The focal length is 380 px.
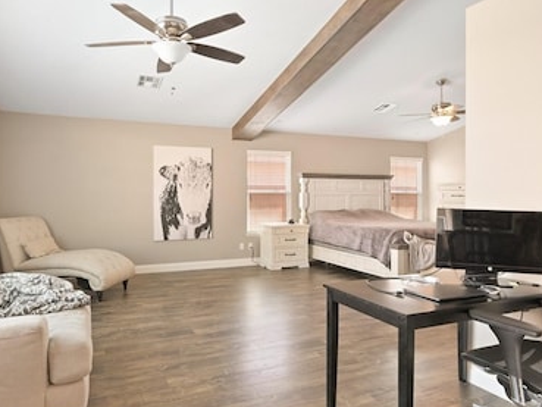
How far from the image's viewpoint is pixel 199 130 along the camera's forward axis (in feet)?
19.9

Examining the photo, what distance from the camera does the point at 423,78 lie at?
211 inches

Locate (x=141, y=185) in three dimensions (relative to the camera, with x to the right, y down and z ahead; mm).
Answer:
(-2026, -276, 5683)

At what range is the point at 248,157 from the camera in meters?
6.55

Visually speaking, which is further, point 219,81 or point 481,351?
point 219,81

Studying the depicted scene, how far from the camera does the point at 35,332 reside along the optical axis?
5.94 ft

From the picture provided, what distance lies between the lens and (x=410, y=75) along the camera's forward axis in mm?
5223

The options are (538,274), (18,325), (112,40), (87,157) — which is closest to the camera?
(18,325)

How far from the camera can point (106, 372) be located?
8.36 feet

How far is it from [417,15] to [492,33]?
4.93 ft

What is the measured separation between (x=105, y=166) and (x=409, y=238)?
4383mm

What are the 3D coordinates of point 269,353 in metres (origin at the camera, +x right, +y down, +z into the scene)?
(-0.03, 1.16, 3.00)

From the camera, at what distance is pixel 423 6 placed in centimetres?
379

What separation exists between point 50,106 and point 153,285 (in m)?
2.81

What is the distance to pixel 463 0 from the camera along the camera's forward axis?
3.76 metres

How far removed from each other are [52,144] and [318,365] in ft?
15.1

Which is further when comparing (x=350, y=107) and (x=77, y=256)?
(x=350, y=107)

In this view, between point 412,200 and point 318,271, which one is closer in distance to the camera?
point 318,271

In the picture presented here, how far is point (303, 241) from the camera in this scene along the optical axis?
6.38 meters

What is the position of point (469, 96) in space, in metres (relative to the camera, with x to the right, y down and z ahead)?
(1.37, -0.76, 2.82)

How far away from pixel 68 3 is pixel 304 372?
350 centimetres

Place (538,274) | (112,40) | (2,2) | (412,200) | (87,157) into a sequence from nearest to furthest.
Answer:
(538,274), (2,2), (112,40), (87,157), (412,200)

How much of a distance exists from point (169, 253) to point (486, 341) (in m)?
4.41
